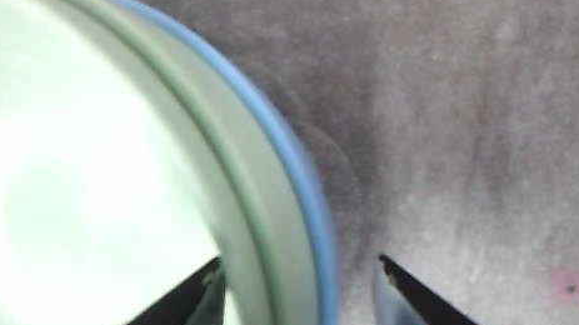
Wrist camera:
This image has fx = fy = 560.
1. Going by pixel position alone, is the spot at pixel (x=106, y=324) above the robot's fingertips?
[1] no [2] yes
1
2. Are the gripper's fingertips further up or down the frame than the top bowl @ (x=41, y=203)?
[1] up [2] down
2
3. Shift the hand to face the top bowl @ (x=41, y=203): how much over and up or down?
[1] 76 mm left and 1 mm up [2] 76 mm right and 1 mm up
1
